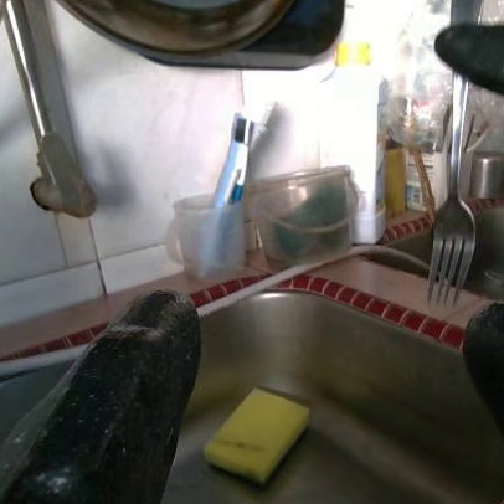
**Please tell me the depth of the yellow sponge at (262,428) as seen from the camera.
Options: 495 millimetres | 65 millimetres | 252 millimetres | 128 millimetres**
495 millimetres

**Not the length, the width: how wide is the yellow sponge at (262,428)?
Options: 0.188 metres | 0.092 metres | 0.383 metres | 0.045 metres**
0.092 metres

